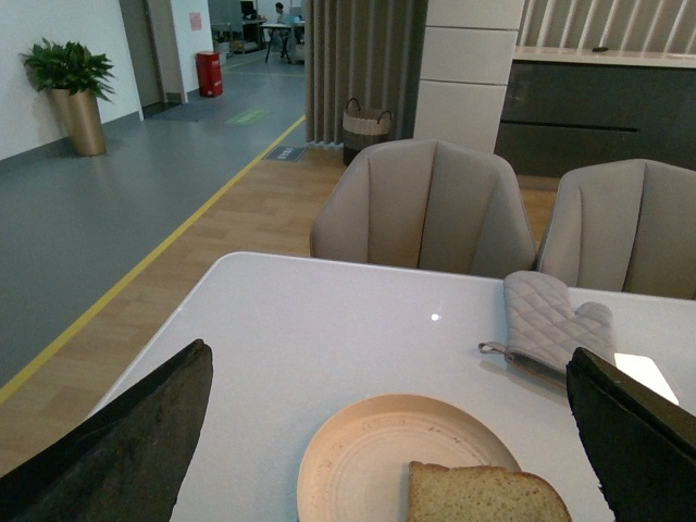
The plate @ [359, 458] sits 465 mm from the camera.
The point at [610, 334] sits 617 mm from the camera.
The point at [678, 388] sits 566 mm from the camera.
